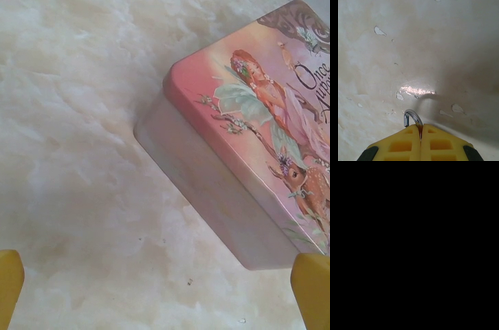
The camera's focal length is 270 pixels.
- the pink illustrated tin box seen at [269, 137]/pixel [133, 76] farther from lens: pixel [133, 76]
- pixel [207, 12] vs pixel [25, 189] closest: pixel [25, 189]
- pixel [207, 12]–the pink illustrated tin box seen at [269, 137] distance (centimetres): 26.4
